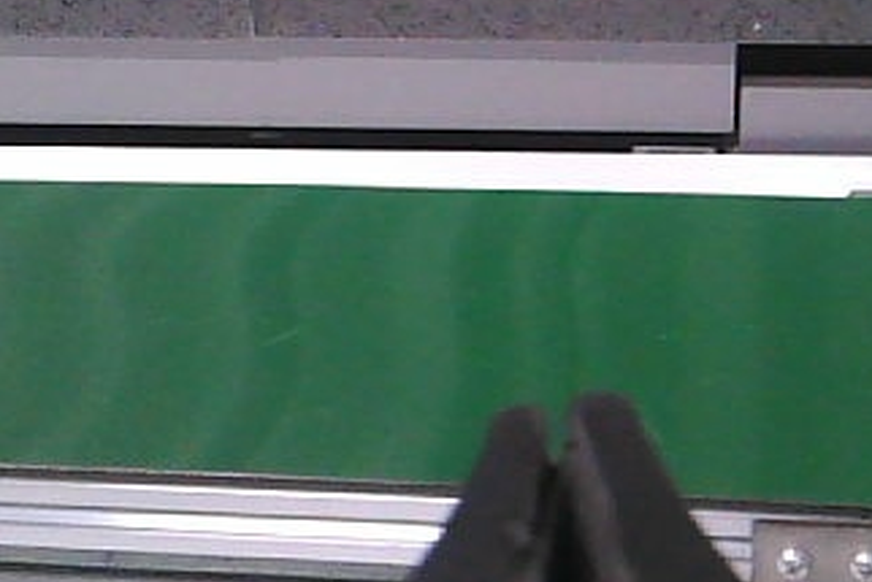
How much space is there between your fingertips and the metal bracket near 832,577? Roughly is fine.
It's 20 centimeters.
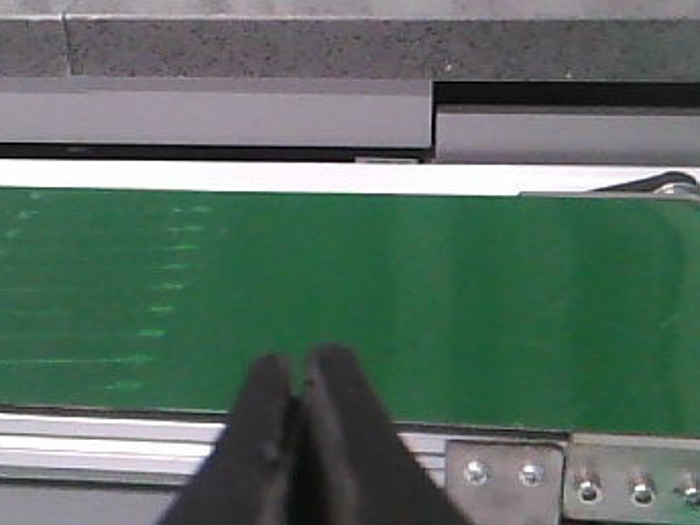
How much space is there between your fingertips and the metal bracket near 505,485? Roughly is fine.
It's 20 centimeters.
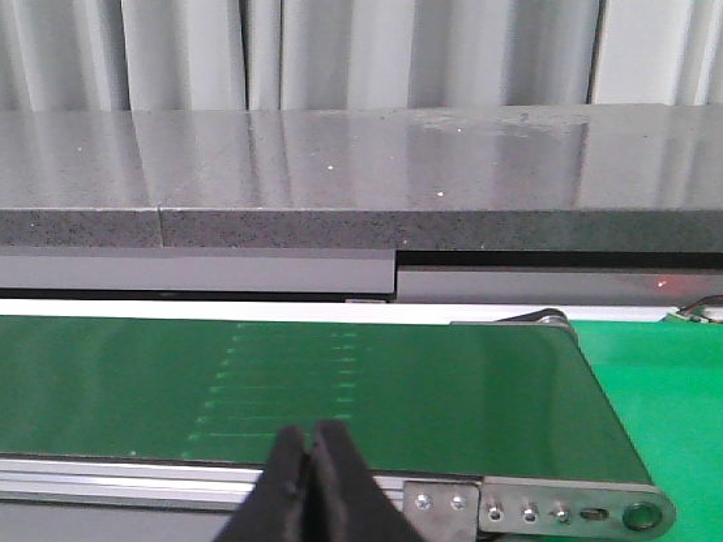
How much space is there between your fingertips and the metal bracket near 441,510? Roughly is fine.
It's 20 centimeters.
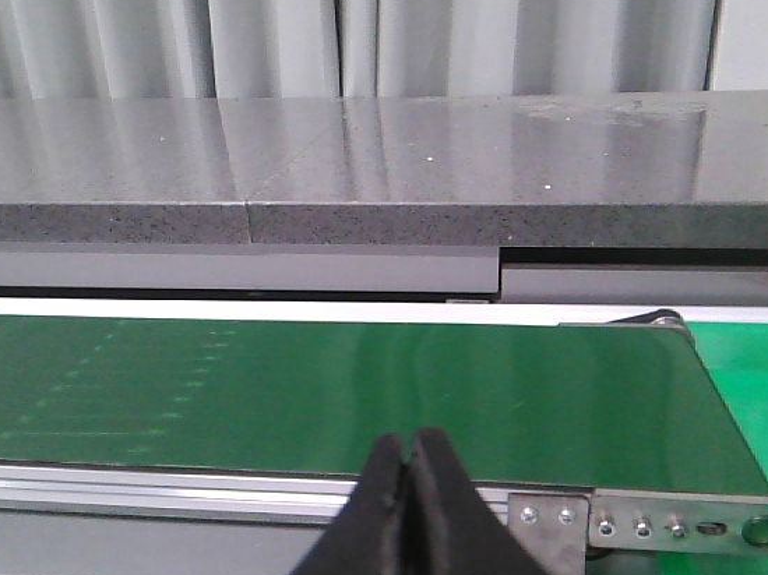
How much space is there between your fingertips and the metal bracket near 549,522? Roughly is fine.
It's 20 centimeters.
